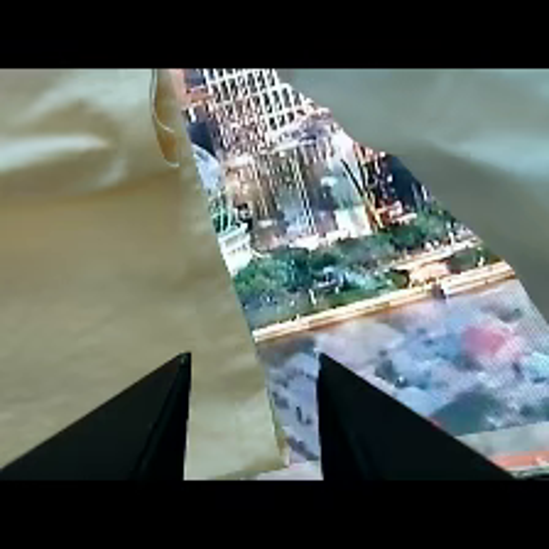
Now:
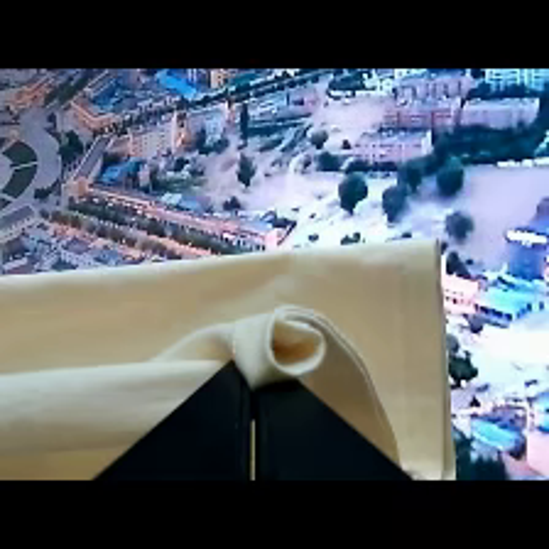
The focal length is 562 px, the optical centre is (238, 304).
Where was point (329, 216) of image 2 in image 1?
out of view
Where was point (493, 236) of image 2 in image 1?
out of view
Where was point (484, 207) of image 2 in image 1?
out of view
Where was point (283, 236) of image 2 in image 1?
out of view
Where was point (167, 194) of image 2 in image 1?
out of view
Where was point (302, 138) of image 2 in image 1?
out of view
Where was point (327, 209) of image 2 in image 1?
out of view
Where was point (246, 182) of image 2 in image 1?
out of view
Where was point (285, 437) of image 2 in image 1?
on the gripper
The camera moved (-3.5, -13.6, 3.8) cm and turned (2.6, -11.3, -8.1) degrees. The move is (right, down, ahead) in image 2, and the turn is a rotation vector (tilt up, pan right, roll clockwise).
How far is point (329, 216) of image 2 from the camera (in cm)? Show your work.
Same point in image 1: out of view, so can't triangulate
Estimated depth ≈ 28.8 cm
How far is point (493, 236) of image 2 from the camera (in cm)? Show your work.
Same point in image 1: out of view, so can't triangulate
Estimated depth ≈ 25.7 cm
